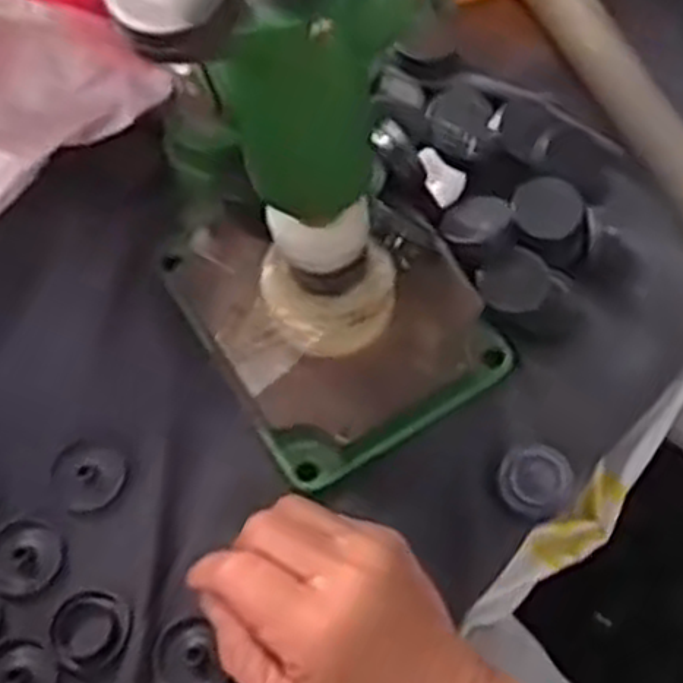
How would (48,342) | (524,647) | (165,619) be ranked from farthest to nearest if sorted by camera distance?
1. (524,647)
2. (48,342)
3. (165,619)

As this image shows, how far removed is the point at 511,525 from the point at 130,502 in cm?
16.8

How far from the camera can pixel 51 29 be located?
0.506m

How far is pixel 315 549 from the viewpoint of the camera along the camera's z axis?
0.395 metres

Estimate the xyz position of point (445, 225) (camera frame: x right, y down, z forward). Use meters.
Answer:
(0.049, -0.054, 0.488)

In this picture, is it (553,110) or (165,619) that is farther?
(553,110)

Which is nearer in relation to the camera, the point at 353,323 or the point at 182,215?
the point at 353,323

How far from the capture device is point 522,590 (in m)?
0.594

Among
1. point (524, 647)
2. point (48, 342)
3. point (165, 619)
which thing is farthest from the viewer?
point (524, 647)

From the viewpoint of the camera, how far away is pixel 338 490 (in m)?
0.473

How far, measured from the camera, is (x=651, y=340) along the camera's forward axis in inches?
19.16

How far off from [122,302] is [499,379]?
180mm

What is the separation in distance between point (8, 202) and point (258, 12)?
0.864 ft

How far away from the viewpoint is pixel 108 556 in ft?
1.481

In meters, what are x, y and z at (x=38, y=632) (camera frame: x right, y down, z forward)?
(-0.128, 0.123, 0.446)

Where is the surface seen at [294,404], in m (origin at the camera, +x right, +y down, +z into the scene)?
(-0.020, 0.027, 0.455)

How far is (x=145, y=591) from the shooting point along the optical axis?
447 mm

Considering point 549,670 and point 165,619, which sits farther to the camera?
point 549,670

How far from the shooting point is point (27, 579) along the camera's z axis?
456 mm

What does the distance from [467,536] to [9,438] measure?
0.210 m

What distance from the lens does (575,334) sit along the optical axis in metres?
0.481

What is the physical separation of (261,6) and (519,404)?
9.55 inches

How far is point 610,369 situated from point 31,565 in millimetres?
276
